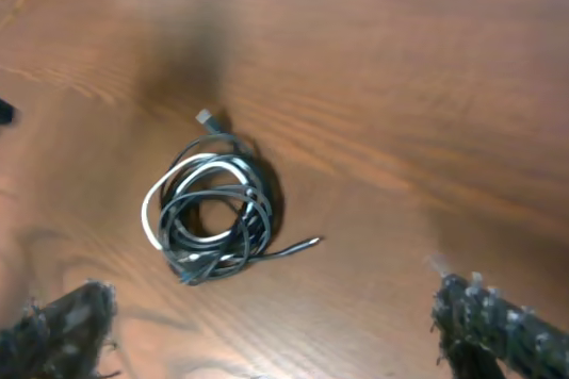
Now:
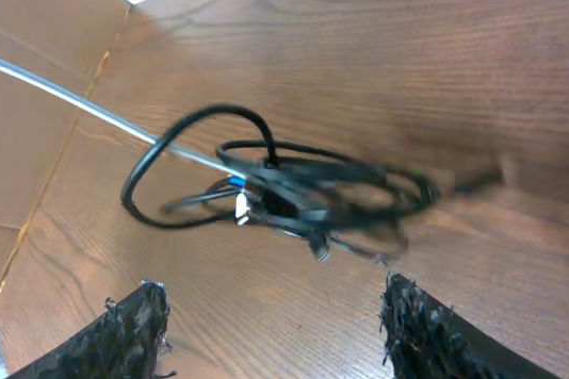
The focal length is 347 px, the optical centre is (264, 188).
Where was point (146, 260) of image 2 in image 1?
[59, 191]
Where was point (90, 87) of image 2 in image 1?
[7, 18]
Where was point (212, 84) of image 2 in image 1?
[146, 39]
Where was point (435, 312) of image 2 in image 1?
on the gripper
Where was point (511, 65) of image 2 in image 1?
[376, 64]
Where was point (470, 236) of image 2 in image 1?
[329, 177]
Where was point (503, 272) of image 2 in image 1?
[345, 201]
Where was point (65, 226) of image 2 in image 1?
out of view
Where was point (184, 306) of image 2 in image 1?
[95, 230]
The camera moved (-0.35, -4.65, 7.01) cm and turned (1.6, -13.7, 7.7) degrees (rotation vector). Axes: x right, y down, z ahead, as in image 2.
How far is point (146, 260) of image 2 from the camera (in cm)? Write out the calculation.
In image 1: (59, 191)
Lens distortion: small
Without the rotation = (59, 191) rotated by (-1.6, 13.7, -7.7) degrees = (161, 219)
Shift in y = 219 − 260 = -41 px
Pixels from centre = 219 − 188 = 31 px
Depth = (focal length × move down − pixels from centre × move ahead) ÷ shift = (347 × (-4.65) − 31 × 7.01) ÷ (-41) = (-1613.55 − 217.31) ÷ (-41) = -1830.86 ÷ (-41) = 44.7 cm
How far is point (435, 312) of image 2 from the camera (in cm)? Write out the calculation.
In image 1: it moves with the camera, so can't triangulate
Depth by eye ≈ 7.2 cm
